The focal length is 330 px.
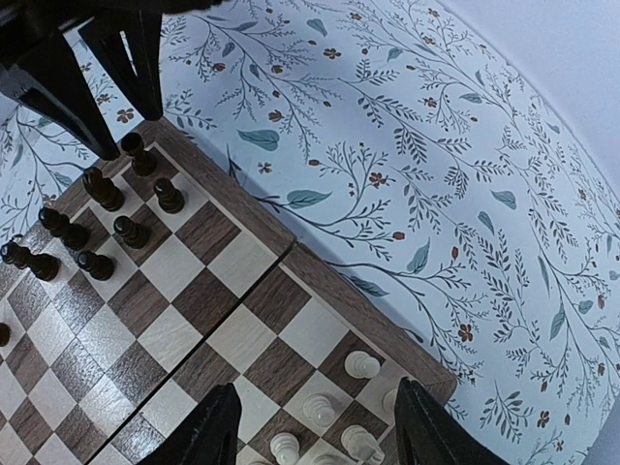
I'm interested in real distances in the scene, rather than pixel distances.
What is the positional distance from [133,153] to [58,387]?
0.505 ft

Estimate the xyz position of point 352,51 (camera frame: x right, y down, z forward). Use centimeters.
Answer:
(4.1, -17.9, 29.8)

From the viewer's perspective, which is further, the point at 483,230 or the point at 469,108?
the point at 469,108

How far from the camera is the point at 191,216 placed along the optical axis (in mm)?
194

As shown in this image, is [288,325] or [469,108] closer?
[288,325]

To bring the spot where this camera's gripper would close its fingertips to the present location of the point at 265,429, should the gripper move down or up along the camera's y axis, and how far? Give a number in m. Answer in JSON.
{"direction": "down", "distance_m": 0.061}

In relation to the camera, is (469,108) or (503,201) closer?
(503,201)

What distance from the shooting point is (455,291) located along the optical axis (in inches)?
9.21

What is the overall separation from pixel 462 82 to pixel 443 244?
0.20 m

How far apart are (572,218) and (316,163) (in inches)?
11.23

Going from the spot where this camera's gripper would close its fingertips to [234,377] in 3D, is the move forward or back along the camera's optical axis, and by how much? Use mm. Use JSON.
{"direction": "forward", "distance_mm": 76}

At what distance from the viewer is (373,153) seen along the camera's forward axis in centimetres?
26.0

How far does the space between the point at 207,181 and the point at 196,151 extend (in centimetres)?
2.5

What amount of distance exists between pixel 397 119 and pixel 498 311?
0.611 feet

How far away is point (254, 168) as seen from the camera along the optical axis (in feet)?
0.79

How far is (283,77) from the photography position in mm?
272

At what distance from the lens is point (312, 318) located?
18.7 centimetres

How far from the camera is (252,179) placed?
236 millimetres

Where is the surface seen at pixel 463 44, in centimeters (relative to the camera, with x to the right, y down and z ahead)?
(19.2, -23.4, 34.1)

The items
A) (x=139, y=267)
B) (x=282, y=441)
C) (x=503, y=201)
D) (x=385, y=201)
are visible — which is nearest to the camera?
(x=282, y=441)

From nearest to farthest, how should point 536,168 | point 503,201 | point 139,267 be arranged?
point 139,267
point 503,201
point 536,168

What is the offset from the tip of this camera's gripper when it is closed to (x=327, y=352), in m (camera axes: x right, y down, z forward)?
(0.008, 0.018, 0.089)

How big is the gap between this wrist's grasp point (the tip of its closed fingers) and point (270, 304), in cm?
9.6

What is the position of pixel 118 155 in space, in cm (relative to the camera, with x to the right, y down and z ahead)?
(-10.2, -3.9, 15.1)

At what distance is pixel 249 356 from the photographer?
0.572ft

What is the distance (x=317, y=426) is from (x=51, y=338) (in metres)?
0.17

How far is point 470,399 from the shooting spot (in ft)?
0.68
